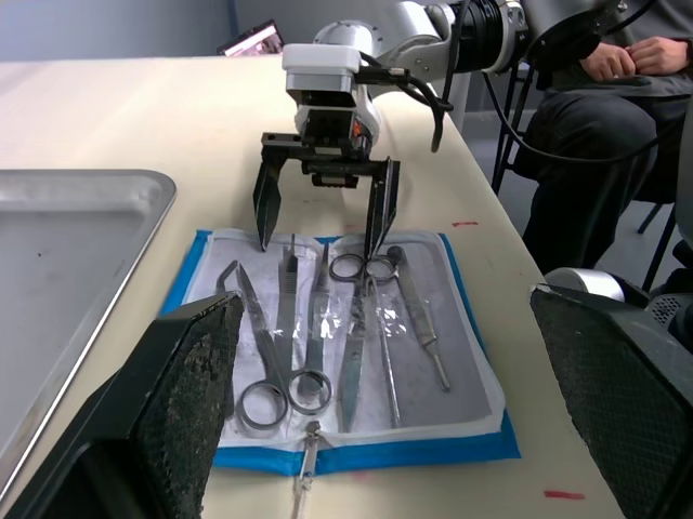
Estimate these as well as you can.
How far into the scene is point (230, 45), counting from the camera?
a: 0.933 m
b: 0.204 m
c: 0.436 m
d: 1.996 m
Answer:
a
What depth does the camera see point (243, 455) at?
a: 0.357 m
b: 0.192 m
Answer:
b
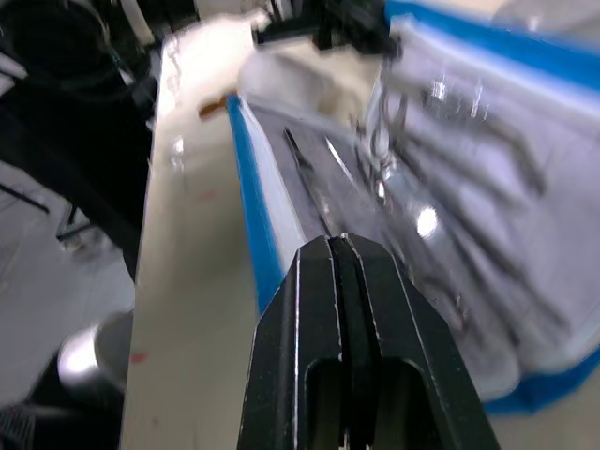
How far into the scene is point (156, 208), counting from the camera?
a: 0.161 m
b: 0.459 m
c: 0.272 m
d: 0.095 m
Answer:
c
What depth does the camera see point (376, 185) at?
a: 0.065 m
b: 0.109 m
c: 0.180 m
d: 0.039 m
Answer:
c
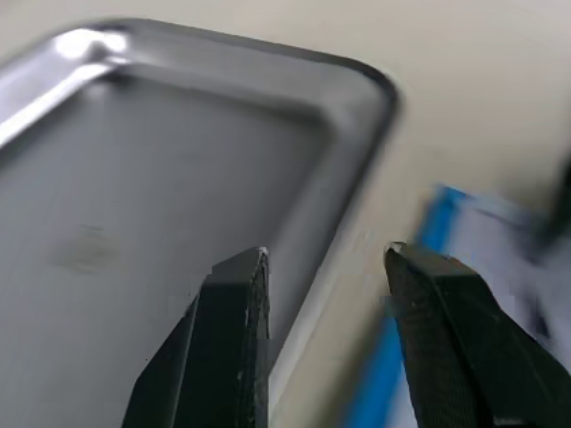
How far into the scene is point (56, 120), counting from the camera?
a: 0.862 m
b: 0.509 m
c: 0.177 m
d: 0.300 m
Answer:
d
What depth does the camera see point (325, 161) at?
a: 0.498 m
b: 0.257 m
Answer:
b
